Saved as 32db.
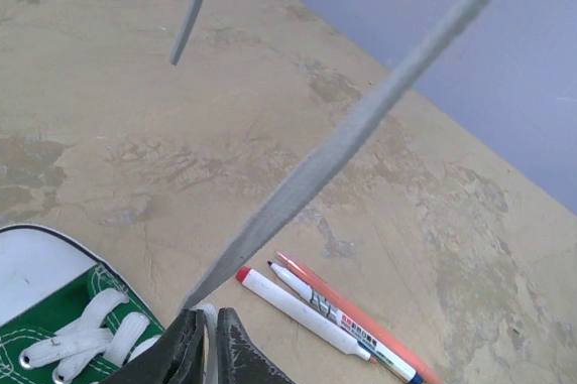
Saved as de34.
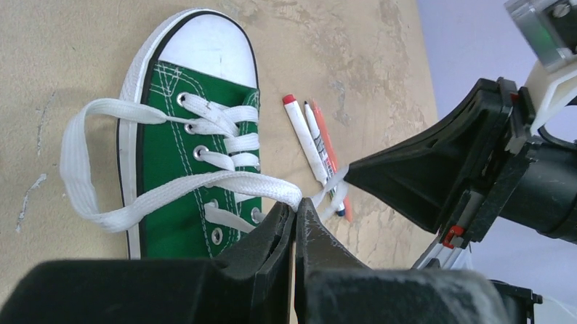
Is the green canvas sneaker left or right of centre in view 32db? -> left
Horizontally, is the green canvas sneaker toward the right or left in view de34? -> left
